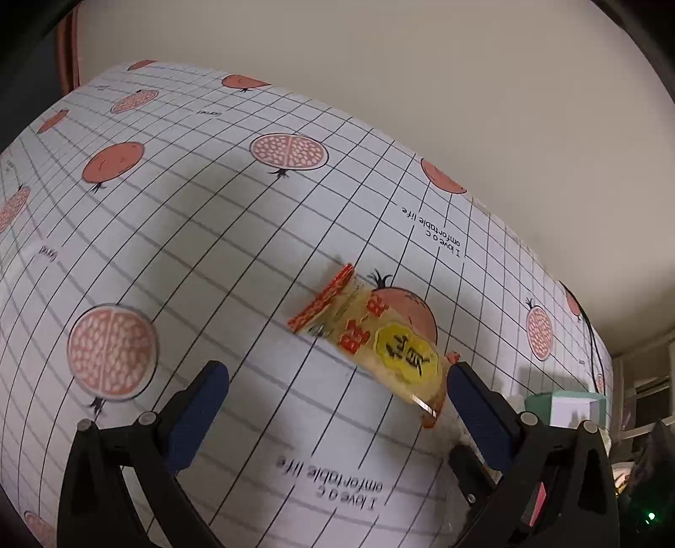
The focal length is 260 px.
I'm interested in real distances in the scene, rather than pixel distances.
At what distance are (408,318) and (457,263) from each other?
82mm

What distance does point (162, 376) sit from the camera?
0.368ft

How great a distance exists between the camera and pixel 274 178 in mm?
190

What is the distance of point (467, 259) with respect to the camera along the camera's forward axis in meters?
0.22

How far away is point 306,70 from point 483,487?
434 millimetres

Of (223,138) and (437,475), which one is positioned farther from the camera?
(223,138)

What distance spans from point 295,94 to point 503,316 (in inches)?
13.67

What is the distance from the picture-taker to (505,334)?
20.0 centimetres

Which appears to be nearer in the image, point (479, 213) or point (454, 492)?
point (454, 492)

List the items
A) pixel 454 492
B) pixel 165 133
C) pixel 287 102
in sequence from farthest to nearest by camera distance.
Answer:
pixel 287 102
pixel 165 133
pixel 454 492

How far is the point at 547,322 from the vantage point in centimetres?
23.2

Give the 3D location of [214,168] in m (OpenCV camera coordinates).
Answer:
(-0.099, -0.099, 0.177)

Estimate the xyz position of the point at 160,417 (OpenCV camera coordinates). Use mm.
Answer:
(-56, 41, 61)

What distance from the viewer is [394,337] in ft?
0.44

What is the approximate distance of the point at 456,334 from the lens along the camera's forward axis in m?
0.18

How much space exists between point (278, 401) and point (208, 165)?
0.607 ft

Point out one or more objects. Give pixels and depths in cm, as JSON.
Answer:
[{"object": "yellow snack packet", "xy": [380, 342], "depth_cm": 13.2}, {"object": "pomegranate-print tablecloth", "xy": [203, 219], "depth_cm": 15.7}]

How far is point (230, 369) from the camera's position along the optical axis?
0.417 feet
